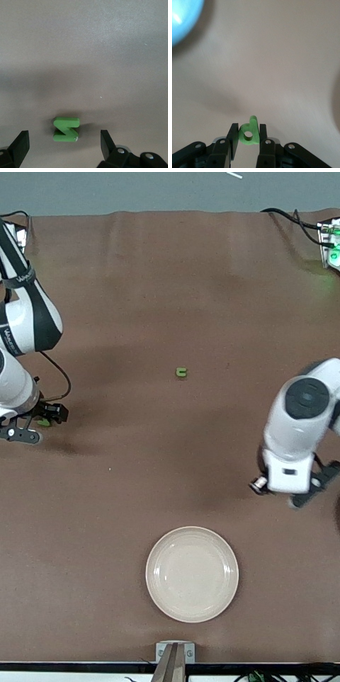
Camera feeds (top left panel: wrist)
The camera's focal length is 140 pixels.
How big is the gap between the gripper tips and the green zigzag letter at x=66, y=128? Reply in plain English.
The straight-line distance between the gripper tips and the green zigzag letter at x=66, y=128 is 0.007m.
